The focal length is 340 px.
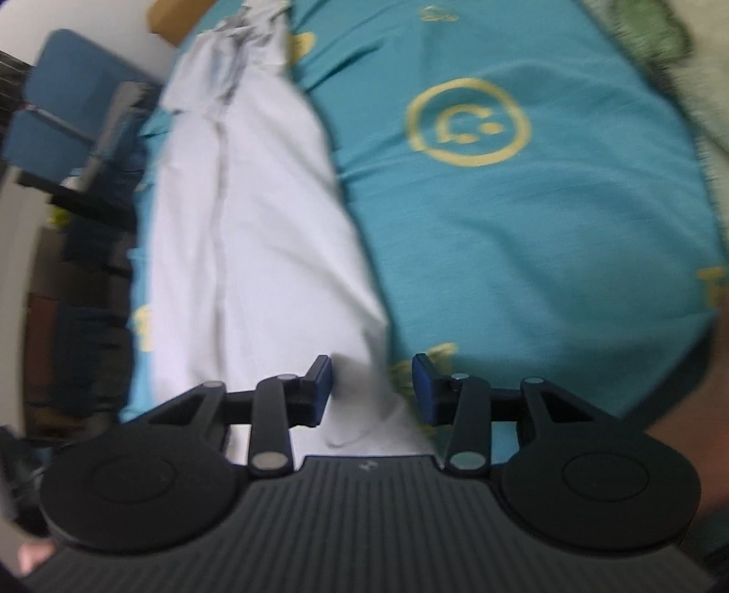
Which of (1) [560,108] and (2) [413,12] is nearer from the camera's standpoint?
(1) [560,108]

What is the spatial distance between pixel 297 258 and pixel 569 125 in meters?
0.191

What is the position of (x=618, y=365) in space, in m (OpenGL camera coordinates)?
(0.119, -0.040, -0.128)

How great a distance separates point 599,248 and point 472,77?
13.3cm

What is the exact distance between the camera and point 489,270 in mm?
171

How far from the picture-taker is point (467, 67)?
0.690ft

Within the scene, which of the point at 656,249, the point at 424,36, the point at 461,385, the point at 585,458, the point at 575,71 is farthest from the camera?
the point at 424,36

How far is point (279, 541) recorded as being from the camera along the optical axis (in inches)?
1.45

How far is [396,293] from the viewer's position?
0.640 feet

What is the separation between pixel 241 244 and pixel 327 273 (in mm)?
86

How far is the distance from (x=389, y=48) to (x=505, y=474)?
1.039ft

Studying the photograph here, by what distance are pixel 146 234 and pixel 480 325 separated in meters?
0.466

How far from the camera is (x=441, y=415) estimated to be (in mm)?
95

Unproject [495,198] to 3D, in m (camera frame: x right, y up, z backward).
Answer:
(0.070, 0.047, -0.177)

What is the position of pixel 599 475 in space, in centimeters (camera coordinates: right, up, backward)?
(4.2, -3.6, -4.4)

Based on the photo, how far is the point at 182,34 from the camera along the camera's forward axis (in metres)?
0.789

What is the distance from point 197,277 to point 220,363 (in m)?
0.080

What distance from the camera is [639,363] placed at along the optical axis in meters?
0.122

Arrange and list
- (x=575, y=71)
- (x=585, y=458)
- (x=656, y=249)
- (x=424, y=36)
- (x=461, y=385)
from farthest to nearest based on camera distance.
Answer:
(x=424, y=36), (x=575, y=71), (x=656, y=249), (x=461, y=385), (x=585, y=458)

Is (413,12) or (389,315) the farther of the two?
(413,12)

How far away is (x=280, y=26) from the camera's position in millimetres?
314

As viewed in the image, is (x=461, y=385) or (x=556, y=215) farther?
(x=556, y=215)

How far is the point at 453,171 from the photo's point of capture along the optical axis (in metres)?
0.193
